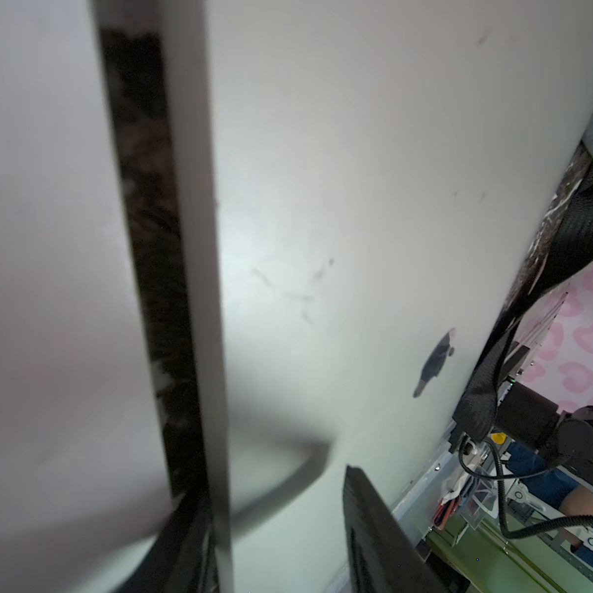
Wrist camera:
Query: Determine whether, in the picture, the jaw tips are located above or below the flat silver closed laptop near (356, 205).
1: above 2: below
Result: 2
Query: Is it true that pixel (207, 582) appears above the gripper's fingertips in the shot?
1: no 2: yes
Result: 1
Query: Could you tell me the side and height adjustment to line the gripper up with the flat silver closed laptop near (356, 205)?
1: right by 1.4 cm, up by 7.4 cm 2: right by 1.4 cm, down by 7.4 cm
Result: 1
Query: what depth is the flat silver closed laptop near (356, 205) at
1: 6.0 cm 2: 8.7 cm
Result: 1
